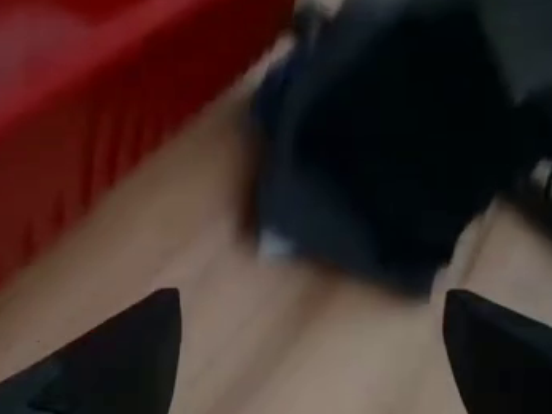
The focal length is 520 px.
In this image, the depth of the spot at <94, 171> is roughly 400 mm.
Between the spot at <474, 193> and the spot at <276, 333>, the distance is 242 mm.
From the lens, the spot at <276, 333> is about 489 mm away.
